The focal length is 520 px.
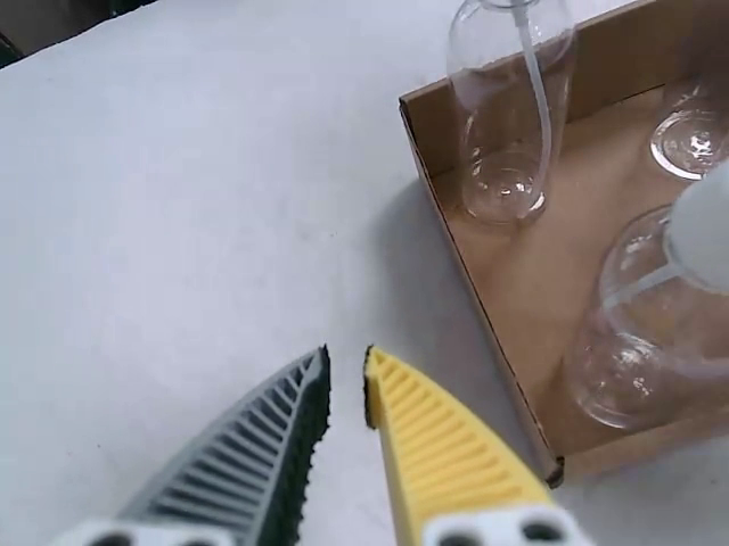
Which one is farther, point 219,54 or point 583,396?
point 219,54

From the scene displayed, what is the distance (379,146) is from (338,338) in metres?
0.097

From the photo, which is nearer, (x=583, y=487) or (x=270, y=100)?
(x=583, y=487)

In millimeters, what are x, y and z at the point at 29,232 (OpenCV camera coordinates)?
(-170, -17, 271)

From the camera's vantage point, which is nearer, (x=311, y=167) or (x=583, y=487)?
(x=583, y=487)

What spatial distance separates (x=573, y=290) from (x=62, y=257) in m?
0.241

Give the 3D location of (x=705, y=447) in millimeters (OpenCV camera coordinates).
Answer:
(124, 64, 183)

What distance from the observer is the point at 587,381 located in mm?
194

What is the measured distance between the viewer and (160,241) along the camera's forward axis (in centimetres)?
25.5

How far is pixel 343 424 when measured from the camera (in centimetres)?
20.3

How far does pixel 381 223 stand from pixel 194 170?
10.4cm

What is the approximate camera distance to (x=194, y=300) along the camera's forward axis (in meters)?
0.241

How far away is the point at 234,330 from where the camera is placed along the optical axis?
0.230 m

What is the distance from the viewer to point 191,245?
0.252 m

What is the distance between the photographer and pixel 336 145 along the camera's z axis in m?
0.258

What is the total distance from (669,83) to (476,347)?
0.151 metres

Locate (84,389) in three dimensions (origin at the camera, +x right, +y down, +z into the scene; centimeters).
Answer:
(-12.1, 5.5, 23.3)

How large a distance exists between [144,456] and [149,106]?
0.186m

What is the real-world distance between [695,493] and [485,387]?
0.255ft

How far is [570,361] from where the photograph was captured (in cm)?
20.0

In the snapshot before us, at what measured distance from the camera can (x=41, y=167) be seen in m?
0.287
